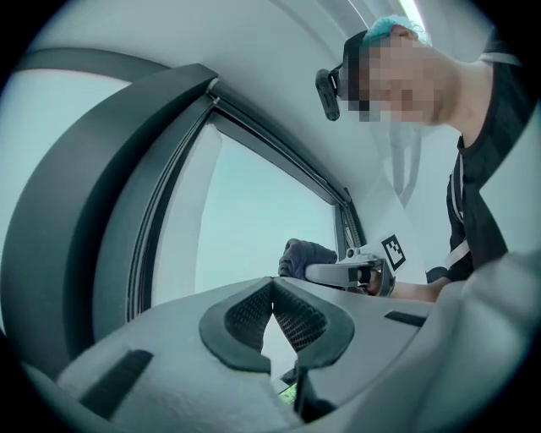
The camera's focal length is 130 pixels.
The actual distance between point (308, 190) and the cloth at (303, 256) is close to 46 cm.
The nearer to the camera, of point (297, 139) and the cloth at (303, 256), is the cloth at (303, 256).
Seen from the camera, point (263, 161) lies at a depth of 42 cm.
